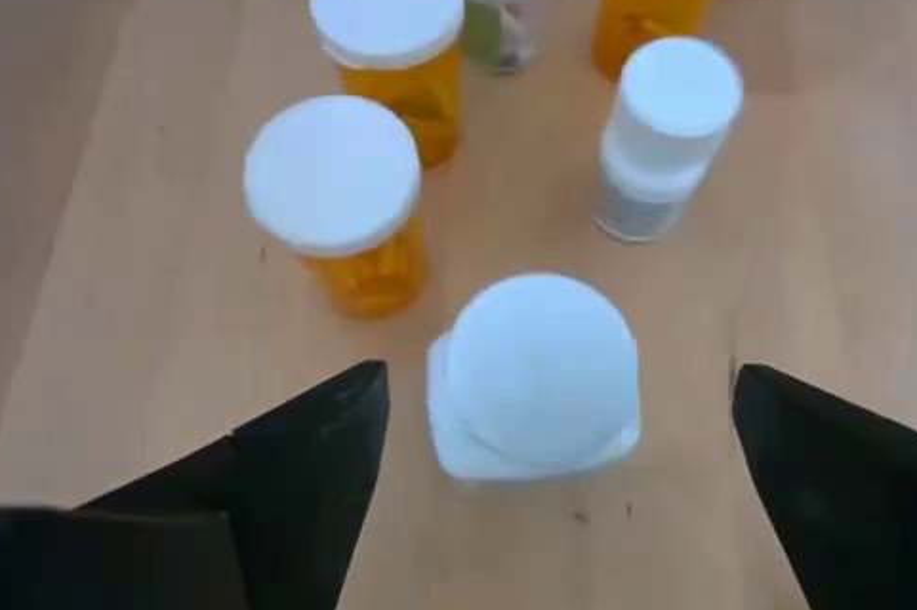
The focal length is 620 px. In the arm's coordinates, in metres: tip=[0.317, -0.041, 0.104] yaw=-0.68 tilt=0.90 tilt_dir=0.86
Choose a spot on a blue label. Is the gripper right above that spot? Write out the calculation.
Blue label: pixel (534, 376)
Going straight down, the gripper lands at: (548, 440)
Error right in the picture ≈ -0.003 m
Error up in the picture ≈ 0.013 m
Picture right, in the arm's axes = (cos(yaw), sin(yaw)) = (cos(-0.68), sin(-0.68)) = (0.778, -0.629)
Picture up, in the arm's axes = (-sin(yaw), cos(yaw)) = (0.629, 0.778)
Move = error right × picture right + error up × picture up = -0.003 × (0.778, -0.629) + 0.013 × (0.629, 0.778) = (0.006, 0.012) m
New position = tip + move = (0.317, -0.041) + (0.006, 0.012) = (0.323, -0.029) m
Distance to move = √(0.006² + 0.012²) = 0.013 m
Lined up (within 0.02 m)? 0.013 < 0.02, so yes
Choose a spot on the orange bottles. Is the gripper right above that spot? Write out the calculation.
Orange bottles: pixel (338, 201)
Going straight down, the gripper lands at: (548, 440)
Error right in the picture ≈ -0.054 m
Error up in the picture ≈ 0.067 m
Picture right, in the arm's axes = (cos(yaw), sin(yaw)) = (cos(-0.68), sin(-0.68)) = (0.778, -0.629)
Picture up, in the arm's axes = (-sin(yaw), cos(yaw)) = (0.629, 0.778)
Move = error right × picture right + error up × picture up = -0.054 × (0.778, -0.629) + 0.067 × (0.629, 0.778) = (0.000, 0.086) m
New position = tip + move = (0.317, -0.041) + (0.000, 0.086) = (0.317, 0.045) m
Distance to move = √(0.000² + 0.086²) = 0.086 m
Lined up (within 0.02 m)? 0.086 ≥ 0.02, so no
